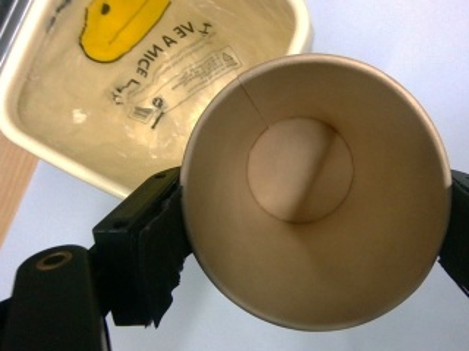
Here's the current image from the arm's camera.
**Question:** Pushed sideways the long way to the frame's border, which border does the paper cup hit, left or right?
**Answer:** left

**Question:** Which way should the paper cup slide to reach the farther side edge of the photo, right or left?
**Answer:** left

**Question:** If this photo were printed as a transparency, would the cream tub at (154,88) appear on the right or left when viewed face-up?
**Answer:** left

